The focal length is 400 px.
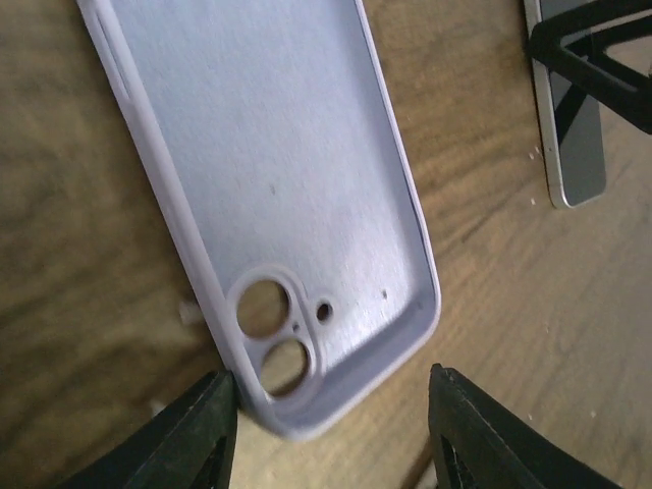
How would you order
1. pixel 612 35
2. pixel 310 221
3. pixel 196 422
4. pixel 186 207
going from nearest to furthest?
1. pixel 196 422
2. pixel 186 207
3. pixel 310 221
4. pixel 612 35

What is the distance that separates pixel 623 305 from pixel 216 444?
324 millimetres

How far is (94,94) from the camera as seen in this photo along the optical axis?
8.4 cm

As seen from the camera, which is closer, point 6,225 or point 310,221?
point 6,225

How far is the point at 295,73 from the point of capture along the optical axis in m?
0.112

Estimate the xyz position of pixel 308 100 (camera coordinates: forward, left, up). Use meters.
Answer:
(0.114, 0.006, 0.042)

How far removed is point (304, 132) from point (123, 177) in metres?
0.049

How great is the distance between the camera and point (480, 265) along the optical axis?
0.175 meters

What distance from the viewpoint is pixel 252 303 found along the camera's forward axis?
0.343ft

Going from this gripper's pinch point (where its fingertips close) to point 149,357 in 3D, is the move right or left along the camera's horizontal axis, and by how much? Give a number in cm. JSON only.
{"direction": "left", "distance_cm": 4.1}

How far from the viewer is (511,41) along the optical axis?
0.668 ft

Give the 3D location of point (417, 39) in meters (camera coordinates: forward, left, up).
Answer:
(0.154, -0.034, 0.081)

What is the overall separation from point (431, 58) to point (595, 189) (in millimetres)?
160

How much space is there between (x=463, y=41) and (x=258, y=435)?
0.575 feet

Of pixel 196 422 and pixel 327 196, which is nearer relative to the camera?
pixel 196 422

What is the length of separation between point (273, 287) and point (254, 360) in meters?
0.020

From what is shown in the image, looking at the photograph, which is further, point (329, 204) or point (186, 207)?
point (329, 204)

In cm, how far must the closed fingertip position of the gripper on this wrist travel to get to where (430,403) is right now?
2.3

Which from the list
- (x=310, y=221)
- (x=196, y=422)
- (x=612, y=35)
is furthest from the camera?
(x=612, y=35)

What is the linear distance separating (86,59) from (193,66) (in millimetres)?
22

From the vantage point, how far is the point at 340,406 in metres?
0.108

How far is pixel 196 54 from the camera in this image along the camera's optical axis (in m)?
0.094

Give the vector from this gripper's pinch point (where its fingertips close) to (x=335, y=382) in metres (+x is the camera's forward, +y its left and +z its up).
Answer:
(0.020, -0.001, -0.004)

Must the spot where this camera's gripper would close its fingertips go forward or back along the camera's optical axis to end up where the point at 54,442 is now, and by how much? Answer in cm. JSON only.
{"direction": "back", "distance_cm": 1.8}

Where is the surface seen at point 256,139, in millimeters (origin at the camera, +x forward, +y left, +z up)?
(103, 19, 28)

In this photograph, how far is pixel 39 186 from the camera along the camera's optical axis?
0.077 meters

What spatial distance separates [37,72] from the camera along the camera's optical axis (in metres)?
0.078
